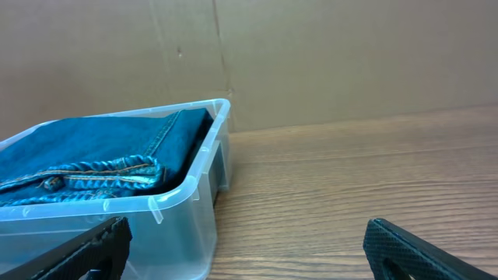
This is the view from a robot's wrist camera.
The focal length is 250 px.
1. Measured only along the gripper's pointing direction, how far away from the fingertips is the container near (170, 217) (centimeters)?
The forward offset of the container near (170, 217) from the gripper's fingertips along the gripper's pointing direction is 10.1 cm.
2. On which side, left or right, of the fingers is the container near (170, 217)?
To bring the tool in line with the container near (170, 217), nudge it left.
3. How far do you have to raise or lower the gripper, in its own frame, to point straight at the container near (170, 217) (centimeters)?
The up/down offset of the container near (170, 217) from the tool axis, in the gripper's frame, is 8.4 cm down.
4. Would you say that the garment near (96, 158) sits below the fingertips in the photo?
No.
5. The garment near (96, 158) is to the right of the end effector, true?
no
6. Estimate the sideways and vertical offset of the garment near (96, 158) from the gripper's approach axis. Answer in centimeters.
The sideways and vertical offset from the gripper's axis to the garment near (96, 158) is 17.6 cm left and 7.0 cm down.
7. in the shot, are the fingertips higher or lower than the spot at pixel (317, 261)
The fingertips are higher in the shot.
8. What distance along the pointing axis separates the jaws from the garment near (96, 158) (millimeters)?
The forward offset of the garment near (96, 158) from the gripper's fingertips along the gripper's pointing direction is 182 mm.
